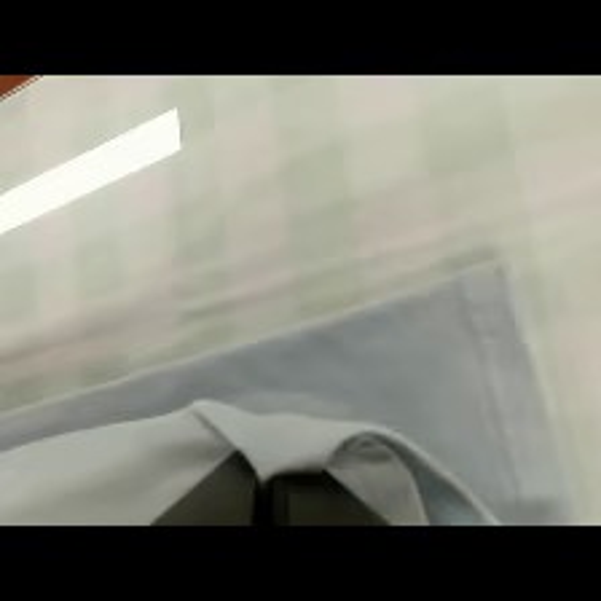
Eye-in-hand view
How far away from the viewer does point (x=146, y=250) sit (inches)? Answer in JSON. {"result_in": 15.3}
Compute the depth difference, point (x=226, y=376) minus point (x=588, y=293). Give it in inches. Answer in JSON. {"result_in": 3.3}
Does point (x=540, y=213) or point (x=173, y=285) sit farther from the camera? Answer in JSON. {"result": "point (x=173, y=285)"}
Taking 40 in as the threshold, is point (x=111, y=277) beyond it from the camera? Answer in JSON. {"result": false}
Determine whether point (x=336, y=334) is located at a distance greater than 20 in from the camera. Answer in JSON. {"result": false}
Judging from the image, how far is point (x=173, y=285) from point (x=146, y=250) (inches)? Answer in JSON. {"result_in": 1.3}
